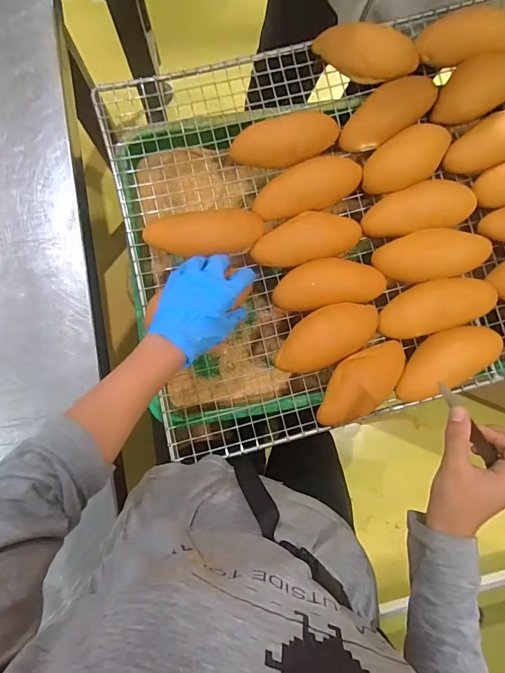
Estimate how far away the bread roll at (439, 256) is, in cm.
52.4
